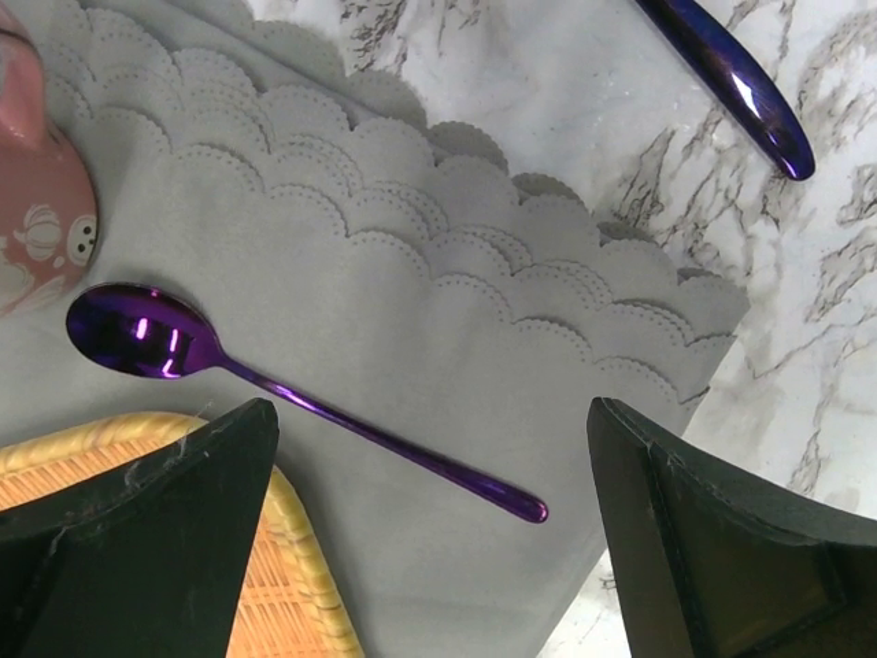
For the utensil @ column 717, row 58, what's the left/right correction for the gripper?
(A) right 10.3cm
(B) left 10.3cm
A
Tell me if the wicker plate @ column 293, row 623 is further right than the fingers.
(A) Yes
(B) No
B
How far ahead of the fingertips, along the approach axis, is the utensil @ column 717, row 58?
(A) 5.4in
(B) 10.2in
A
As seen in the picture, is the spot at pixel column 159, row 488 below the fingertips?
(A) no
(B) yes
B
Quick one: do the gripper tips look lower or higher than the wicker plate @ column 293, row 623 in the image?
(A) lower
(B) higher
B
